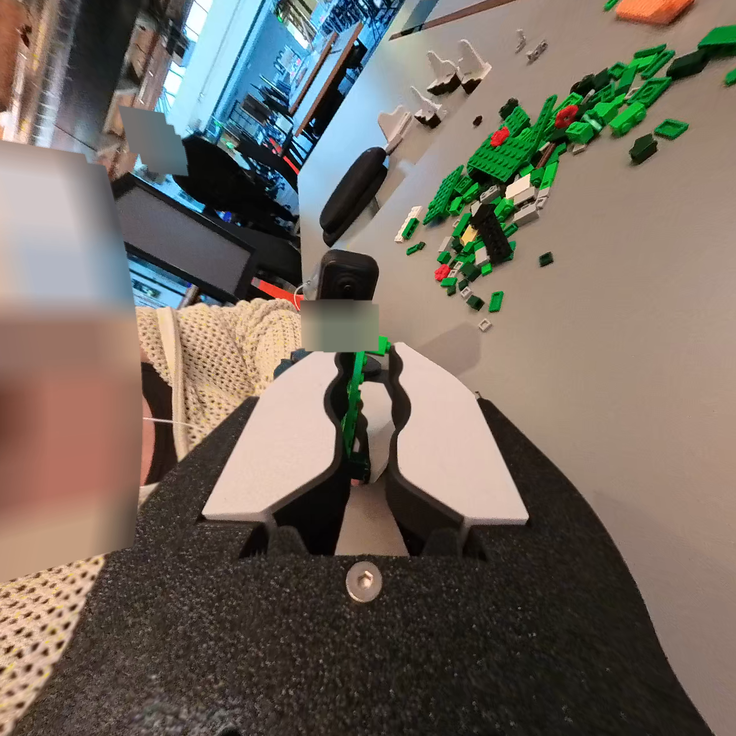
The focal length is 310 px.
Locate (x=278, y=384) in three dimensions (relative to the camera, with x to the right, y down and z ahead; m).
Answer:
(-0.029, 0.005, 0.099)

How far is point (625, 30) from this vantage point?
0.244 meters

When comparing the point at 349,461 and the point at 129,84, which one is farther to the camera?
the point at 129,84

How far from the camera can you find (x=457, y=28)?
0.621 metres

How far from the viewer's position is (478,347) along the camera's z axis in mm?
231

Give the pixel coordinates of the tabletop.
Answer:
(597,398)

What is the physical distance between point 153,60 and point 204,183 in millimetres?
4535

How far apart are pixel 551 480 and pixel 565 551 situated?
0.64 inches

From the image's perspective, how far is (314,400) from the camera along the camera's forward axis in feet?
0.304

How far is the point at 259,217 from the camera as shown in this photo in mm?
2679

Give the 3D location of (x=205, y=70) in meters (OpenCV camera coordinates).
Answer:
(-2.539, -4.639, 4.818)

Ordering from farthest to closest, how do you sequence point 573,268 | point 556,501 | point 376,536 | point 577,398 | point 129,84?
point 129,84 → point 376,536 → point 573,268 → point 577,398 → point 556,501

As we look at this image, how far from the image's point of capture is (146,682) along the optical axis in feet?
0.130

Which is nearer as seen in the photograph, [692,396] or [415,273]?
[692,396]

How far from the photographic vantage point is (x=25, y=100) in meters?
3.256

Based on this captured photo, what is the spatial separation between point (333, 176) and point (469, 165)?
0.740 m

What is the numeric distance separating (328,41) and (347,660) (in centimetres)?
409.5

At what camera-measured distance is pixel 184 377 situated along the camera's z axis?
35.3cm
